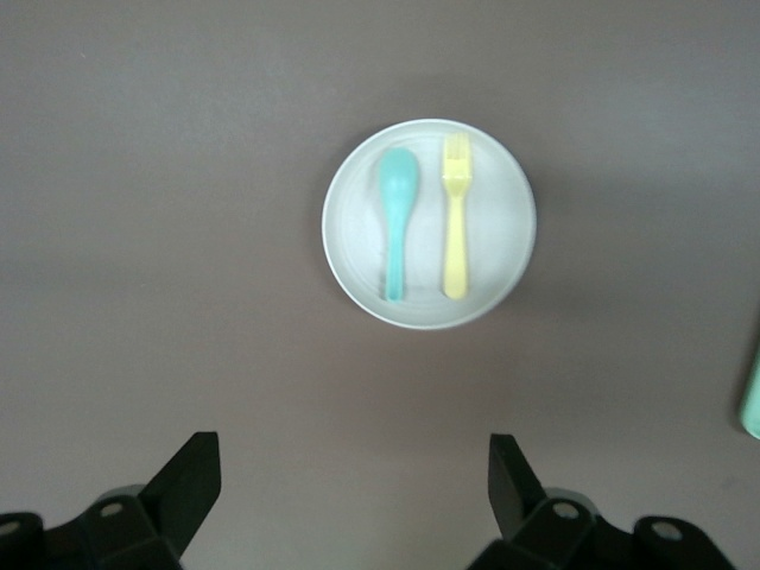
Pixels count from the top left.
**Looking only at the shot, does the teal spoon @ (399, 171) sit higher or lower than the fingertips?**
higher

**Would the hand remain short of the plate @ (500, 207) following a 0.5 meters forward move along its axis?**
no

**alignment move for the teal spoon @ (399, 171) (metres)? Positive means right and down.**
[+0.024, -0.147]

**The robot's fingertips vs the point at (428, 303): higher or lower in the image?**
lower

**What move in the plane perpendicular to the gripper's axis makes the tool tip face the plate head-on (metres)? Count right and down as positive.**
[+0.121, -0.117]

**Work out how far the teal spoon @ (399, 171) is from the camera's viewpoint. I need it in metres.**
0.421

